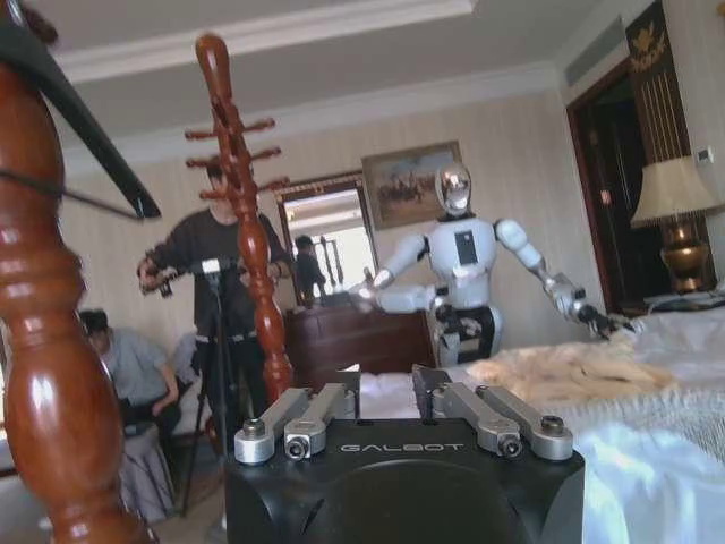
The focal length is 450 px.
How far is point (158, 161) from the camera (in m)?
3.632
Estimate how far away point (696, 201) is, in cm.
229.2
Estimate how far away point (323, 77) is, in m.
3.218
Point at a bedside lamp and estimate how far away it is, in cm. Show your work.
Location: (675, 197)
Endpoints: (665, 262), (689, 156)
Size in the image = √((689 - 665)² + (262 - 156)²) = 109 px
Physical size ≈ 57.4 cm
Distance from the camera = focal length × physical size / size in the image = 450 × 57.4 / 109 = 237.0 cm
